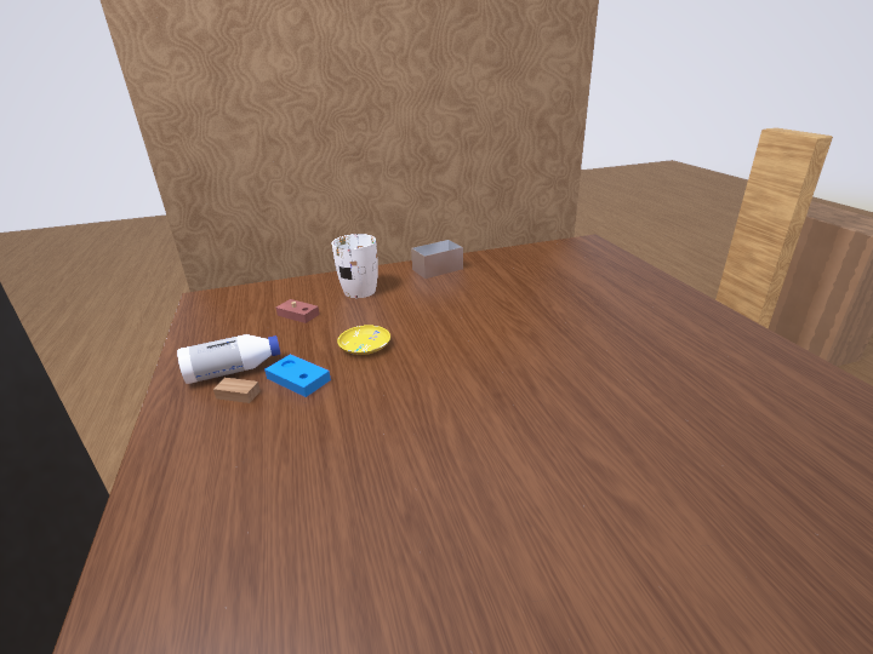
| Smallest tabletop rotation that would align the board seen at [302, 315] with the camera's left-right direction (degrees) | 29 |
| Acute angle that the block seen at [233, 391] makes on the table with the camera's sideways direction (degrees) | 14 |
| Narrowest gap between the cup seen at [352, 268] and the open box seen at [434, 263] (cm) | 9.8 |
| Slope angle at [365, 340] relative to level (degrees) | 1 |
